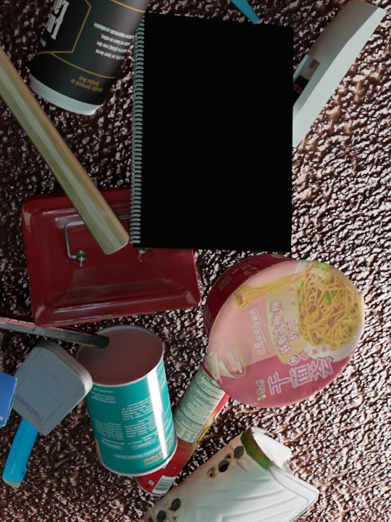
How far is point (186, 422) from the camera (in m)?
0.810
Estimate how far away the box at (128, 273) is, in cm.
66.8
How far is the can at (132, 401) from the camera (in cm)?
76.6
